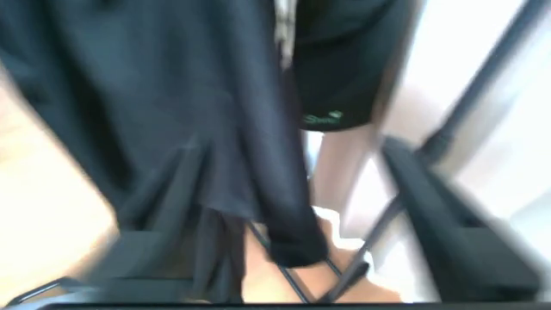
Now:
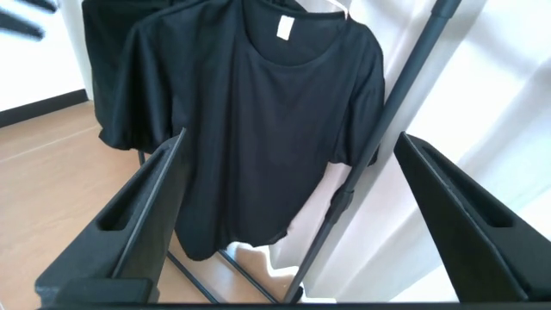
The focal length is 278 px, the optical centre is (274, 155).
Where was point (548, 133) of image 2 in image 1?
out of view
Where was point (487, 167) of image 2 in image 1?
out of view
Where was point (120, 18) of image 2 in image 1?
out of view
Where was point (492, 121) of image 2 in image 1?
out of view
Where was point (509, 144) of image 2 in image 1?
out of view
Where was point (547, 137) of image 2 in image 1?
out of view
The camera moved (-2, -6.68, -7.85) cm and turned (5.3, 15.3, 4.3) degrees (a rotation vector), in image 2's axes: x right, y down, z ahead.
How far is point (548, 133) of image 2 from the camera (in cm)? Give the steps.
In image 1: out of view, so can't triangulate
Estimated depth: about 43.4 cm
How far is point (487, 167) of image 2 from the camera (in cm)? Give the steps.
In image 1: out of view, so can't triangulate
Estimated depth: about 52.3 cm
